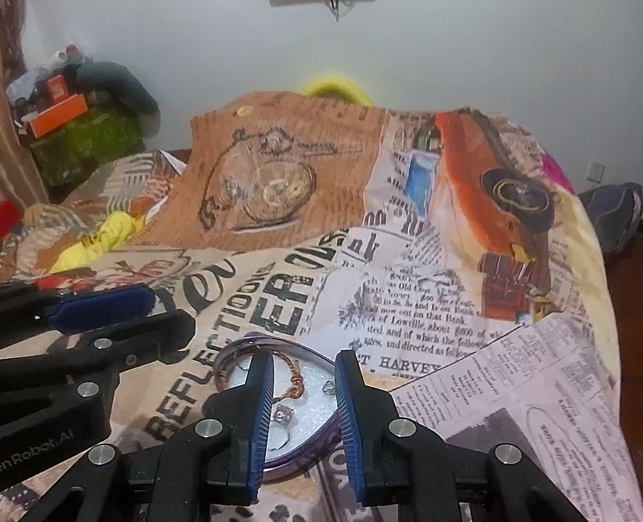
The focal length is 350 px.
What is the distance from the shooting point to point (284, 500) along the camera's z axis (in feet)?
0.59

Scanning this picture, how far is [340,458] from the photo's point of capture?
0.666ft

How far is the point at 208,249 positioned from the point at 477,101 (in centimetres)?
121.7

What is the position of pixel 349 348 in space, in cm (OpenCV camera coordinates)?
(2.3, 7.0, 27.7)

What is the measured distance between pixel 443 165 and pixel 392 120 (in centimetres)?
19.9

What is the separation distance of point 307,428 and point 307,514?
0.06 meters

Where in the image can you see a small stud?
[328, 386]

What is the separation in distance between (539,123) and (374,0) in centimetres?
80.7

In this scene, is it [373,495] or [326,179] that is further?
[326,179]

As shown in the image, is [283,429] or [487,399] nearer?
[283,429]

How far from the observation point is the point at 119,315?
15.0cm

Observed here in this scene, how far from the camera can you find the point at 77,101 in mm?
1124

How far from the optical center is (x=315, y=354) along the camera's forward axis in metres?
0.24

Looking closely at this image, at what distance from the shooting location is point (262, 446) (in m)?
0.07

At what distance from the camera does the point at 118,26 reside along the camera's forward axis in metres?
1.22

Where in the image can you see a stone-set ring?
[282, 415]

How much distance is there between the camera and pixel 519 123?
119.4 cm

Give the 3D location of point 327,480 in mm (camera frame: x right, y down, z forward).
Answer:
(6, 138, 190)

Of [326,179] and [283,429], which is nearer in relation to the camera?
[283,429]
